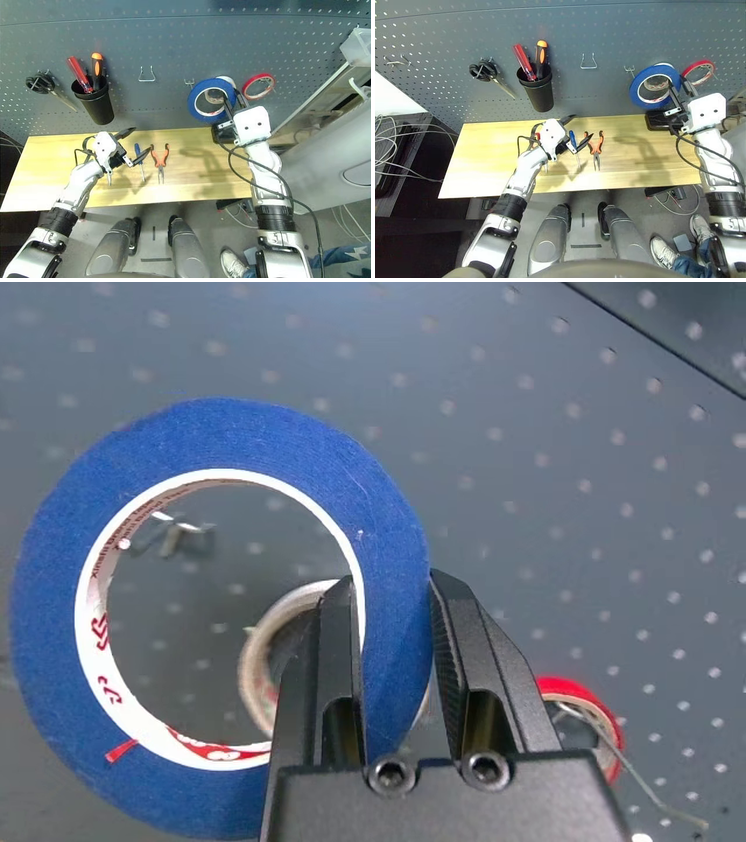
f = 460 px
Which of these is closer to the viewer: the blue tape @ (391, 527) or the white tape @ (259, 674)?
The blue tape
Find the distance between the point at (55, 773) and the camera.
19.6 cm
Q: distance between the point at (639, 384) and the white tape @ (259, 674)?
17.3 cm
